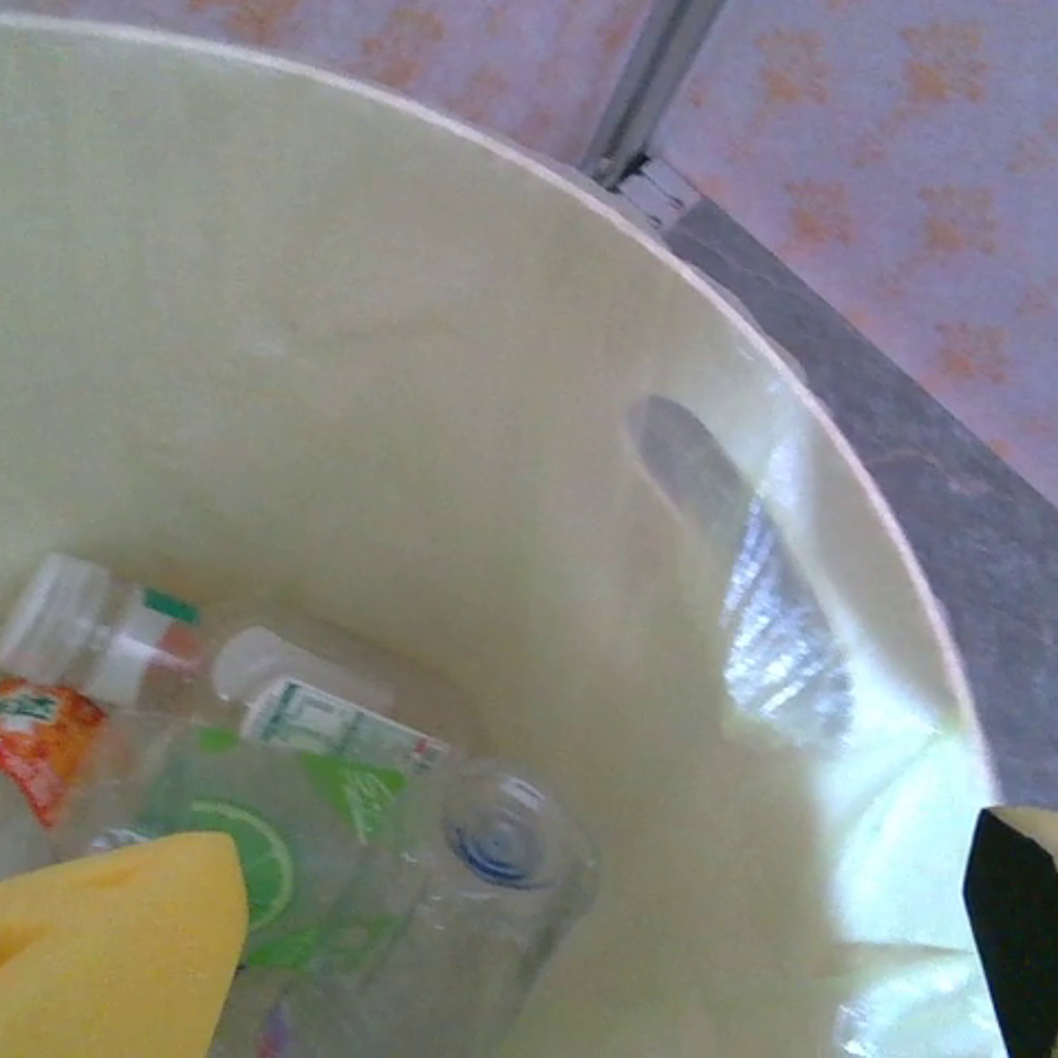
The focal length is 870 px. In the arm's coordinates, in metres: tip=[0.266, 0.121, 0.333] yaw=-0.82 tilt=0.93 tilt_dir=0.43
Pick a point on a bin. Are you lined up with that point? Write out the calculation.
Bin: at (338, 397)
Where the gripper would land if lowered vertically: (347, 894)
Error right in the picture ≈ -0.028 m
Error up in the picture ≈ 0.122 m
Picture right, in the arm's axes = (cos(yaw), sin(yaw)) = (cos(-0.82), sin(-0.82)) = (0.682, -0.731)
Picture up, in the arm's axes = (-sin(yaw), cos(yaw)) = (0.731, 0.682)
Move = error right × picture right + error up × picture up = -0.028 × (0.682, -0.731) + 0.122 × (0.731, 0.682) = (0.070, 0.104) m
Goal = tip + move = (0.266, 0.121) + (0.070, 0.104) = (0.336, 0.225) m
Length of the move = √(0.070² + 0.104²) = 0.125 m
Lined up (within 0.02 m)? 0.125 ≥ 0.02, so no
